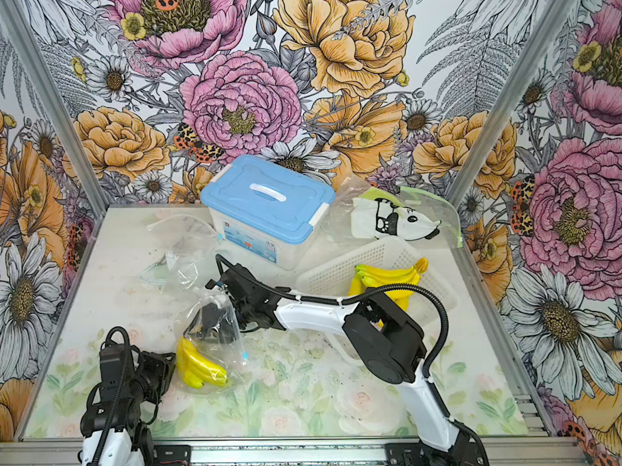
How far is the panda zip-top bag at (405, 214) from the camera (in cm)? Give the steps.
Edge pixels: (350, 209), (460, 220)
Real span ≈ 32.3 cm
Span in pixels = √((460 - 350)² + (220 - 209)²) = 111 px
Focal length ≈ 370 px
Distance from the camera = focal length × real span / span in pixels = 370 × 32.3 / 111 = 107.7 cm
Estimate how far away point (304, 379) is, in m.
0.87
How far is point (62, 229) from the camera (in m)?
1.04
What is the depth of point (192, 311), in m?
0.83
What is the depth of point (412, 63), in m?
0.93
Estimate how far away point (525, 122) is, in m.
0.93
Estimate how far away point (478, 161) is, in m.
1.10
